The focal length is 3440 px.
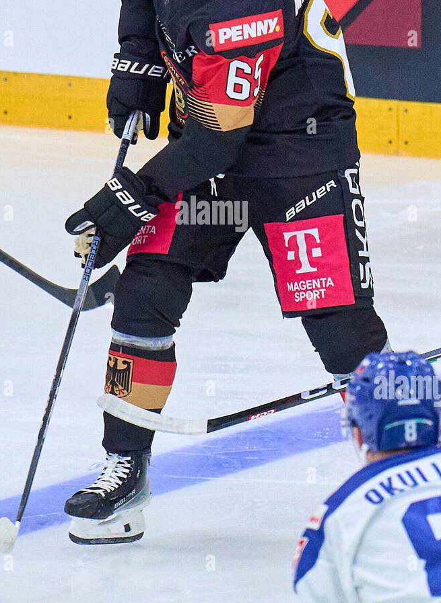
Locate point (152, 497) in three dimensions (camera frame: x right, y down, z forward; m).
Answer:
(-0.14, 0.41, 7.09)

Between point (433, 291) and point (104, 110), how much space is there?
427 centimetres

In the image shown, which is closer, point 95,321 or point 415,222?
point 95,321

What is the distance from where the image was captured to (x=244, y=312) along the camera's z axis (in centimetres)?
1005

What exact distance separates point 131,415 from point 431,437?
2.49 meters

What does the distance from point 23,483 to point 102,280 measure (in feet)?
3.71

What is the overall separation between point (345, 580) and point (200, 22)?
2512mm

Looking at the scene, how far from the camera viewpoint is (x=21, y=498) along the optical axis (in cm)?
671

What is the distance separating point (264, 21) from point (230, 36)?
0.11 metres

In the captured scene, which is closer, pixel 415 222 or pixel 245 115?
pixel 245 115

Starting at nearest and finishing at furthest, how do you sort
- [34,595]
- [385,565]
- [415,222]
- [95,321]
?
[385,565] < [34,595] < [95,321] < [415,222]

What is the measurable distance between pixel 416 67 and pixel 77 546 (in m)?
7.32

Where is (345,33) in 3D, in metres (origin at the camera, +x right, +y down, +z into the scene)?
(0.49, -1.07, 13.62)

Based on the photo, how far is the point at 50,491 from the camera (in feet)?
23.4

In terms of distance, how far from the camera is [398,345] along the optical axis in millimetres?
9286

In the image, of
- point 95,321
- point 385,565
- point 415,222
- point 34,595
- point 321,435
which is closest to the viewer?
point 385,565

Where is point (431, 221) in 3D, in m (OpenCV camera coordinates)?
(0.74, -0.28, 12.08)

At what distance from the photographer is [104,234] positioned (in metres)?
6.53

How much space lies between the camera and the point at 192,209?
6.53m

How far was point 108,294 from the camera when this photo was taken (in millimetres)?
7785

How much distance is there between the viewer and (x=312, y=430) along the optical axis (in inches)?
316

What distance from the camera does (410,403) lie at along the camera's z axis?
3.83 meters
